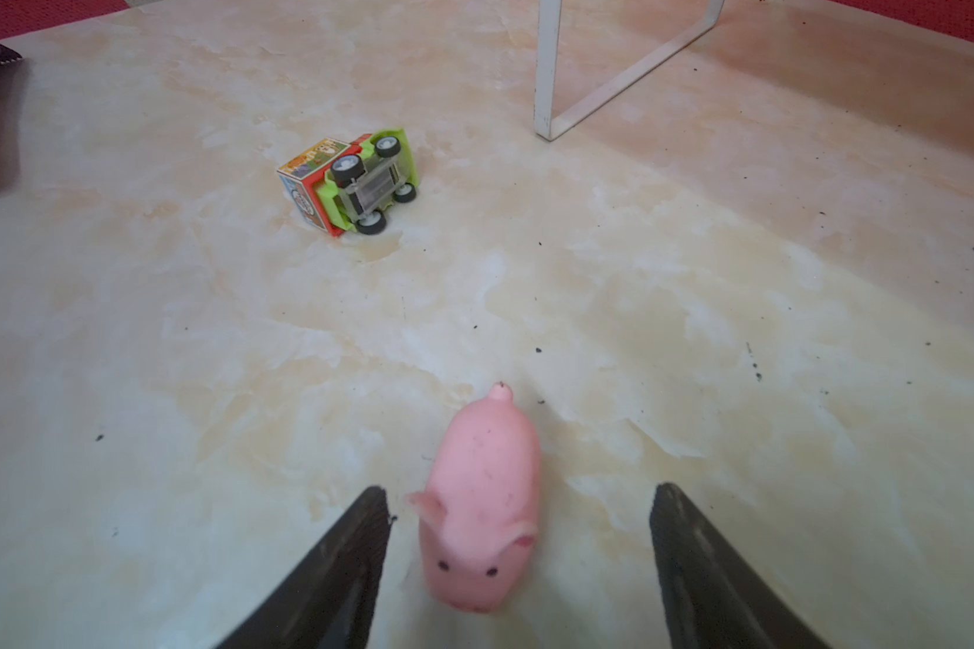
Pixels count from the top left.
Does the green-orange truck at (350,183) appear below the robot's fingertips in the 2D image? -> no
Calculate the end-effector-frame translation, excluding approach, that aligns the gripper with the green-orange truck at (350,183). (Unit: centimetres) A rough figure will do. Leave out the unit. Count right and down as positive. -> (-7, -5)
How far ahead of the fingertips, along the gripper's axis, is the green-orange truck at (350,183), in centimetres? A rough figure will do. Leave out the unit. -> 10
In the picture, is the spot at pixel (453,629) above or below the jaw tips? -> below
